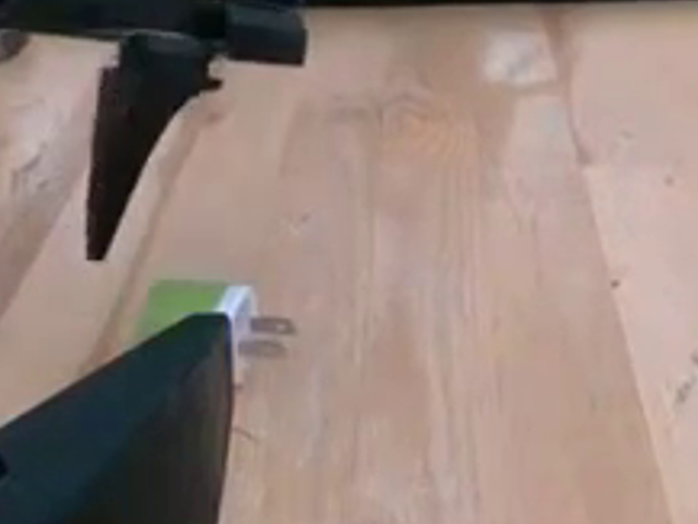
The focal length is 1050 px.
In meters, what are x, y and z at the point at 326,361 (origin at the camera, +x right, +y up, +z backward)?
(-0.008, -0.034, -0.372)

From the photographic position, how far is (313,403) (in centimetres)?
35.4

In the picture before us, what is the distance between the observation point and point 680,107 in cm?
51.4

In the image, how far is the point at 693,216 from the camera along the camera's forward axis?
434 mm

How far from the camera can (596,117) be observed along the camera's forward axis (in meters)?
0.513

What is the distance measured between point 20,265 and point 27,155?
0.096 meters

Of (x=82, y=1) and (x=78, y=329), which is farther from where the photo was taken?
(x=78, y=329)

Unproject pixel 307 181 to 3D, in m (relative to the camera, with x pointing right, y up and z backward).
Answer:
(-0.019, 0.038, -0.476)

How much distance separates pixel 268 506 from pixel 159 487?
240 mm

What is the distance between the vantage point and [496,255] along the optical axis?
16.48 inches

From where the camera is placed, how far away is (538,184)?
461 millimetres

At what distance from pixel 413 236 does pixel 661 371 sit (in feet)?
0.402

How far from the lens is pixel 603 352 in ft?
1.201

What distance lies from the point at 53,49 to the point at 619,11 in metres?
0.344

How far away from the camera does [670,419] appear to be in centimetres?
33.7

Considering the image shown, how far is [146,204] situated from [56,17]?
174 millimetres

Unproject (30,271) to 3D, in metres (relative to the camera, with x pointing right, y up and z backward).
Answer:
(-0.129, -0.003, -0.429)

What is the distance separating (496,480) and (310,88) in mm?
292

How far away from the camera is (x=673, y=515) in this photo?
12.03 inches
